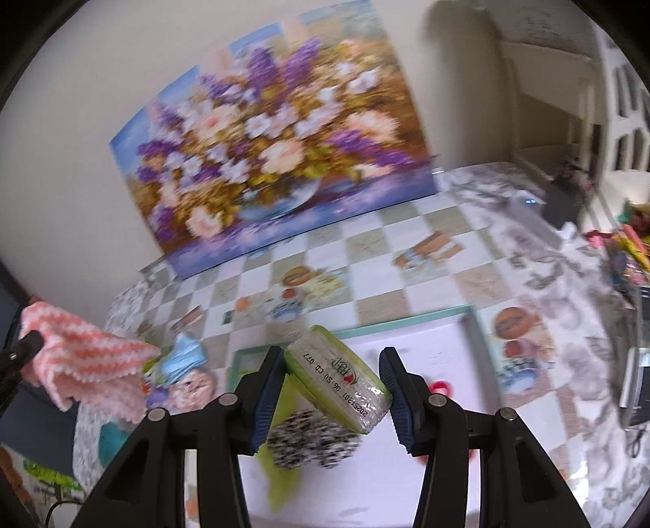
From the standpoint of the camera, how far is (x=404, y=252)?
343 millimetres

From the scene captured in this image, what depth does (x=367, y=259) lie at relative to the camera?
360 mm

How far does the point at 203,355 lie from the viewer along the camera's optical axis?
13.53 inches

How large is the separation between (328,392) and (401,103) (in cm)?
42.0

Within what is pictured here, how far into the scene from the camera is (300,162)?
38.1 centimetres

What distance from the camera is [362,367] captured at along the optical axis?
97 millimetres

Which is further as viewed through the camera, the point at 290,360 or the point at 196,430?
the point at 290,360

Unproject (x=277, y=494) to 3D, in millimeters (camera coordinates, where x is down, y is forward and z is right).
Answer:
(227, 197, -56)

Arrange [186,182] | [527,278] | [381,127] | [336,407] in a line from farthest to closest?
[186,182], [381,127], [527,278], [336,407]

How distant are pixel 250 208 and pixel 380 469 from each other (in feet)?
1.46

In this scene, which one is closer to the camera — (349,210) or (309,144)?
(309,144)

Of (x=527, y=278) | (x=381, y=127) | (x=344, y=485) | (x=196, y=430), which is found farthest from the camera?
(x=381, y=127)

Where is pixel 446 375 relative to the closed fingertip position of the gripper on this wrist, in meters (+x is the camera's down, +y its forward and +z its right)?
(0.055, 0.097, 0.120)

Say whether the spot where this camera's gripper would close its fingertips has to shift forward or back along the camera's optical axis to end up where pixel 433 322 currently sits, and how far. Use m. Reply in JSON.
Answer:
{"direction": "forward", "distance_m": 0.126}

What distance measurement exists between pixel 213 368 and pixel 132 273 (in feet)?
1.94

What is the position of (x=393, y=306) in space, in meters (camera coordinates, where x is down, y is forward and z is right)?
(0.025, 0.302, 0.079)

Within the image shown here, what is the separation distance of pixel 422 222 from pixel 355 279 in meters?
0.14

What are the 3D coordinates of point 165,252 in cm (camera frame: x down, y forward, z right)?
(-8.0, 48.5, -38.1)

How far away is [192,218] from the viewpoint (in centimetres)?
44.0

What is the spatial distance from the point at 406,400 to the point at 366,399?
0.057 feet

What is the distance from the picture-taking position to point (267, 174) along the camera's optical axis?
1.293 feet

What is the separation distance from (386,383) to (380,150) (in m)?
0.38

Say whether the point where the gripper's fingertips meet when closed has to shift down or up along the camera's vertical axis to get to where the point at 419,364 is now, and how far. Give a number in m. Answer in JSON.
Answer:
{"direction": "down", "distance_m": 0.046}

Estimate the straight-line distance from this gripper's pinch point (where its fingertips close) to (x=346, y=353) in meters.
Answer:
0.03

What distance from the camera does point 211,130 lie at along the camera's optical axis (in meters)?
0.34

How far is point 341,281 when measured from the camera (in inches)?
13.92

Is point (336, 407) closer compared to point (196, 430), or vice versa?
point (196, 430)
